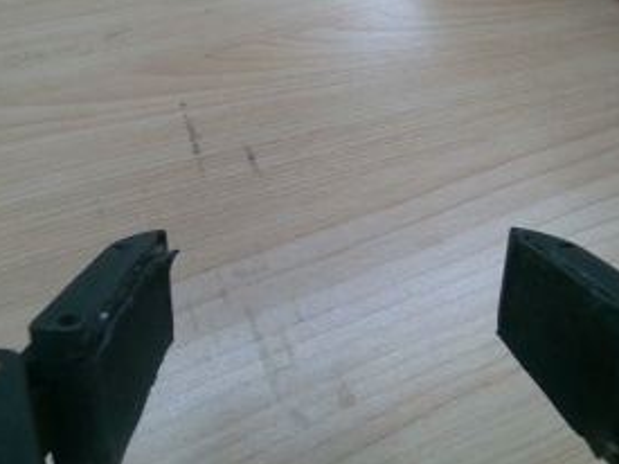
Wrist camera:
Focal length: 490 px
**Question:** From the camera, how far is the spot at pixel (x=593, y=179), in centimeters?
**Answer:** Depth: 21 centimeters.

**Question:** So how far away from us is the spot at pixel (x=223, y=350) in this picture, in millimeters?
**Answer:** About 168 millimeters.

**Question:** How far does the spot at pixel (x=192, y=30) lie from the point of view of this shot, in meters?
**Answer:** The spot at pixel (x=192, y=30) sits about 0.24 meters away.

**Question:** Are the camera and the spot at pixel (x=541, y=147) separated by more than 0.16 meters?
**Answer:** Yep.

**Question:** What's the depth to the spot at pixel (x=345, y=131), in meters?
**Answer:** The camera is 0.21 meters from the spot at pixel (x=345, y=131).

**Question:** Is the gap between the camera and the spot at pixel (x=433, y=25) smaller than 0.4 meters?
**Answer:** Yep.

